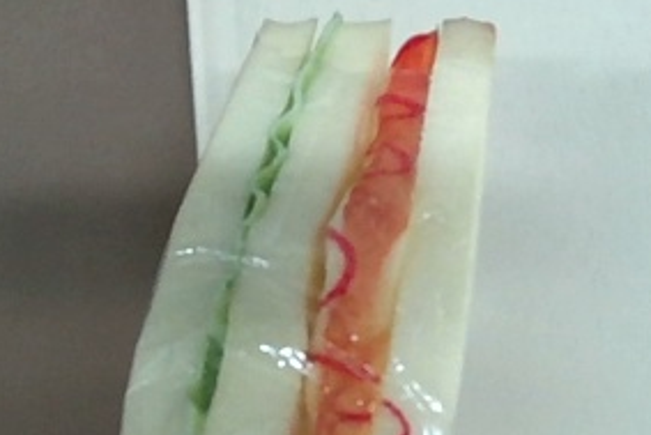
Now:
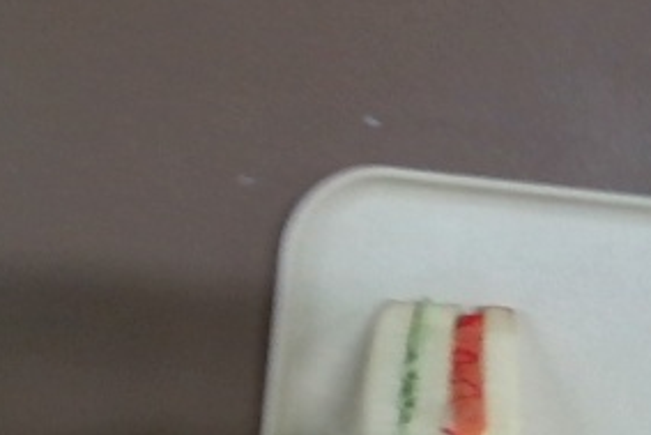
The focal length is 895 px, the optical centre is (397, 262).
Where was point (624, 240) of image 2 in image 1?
out of view
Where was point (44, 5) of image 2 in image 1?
out of view
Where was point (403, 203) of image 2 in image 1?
out of view
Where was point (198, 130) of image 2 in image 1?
out of view
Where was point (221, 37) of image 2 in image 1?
out of view
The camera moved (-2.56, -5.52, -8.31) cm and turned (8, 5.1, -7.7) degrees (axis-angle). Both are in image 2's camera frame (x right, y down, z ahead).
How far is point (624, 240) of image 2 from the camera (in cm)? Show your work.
Match in image 1: out of view, so can't triangulate
Estimated depth ≈ 33.0 cm
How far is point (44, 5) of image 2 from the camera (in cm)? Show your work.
Match in image 1: out of view, so can't triangulate
Estimated depth ≈ 32.4 cm
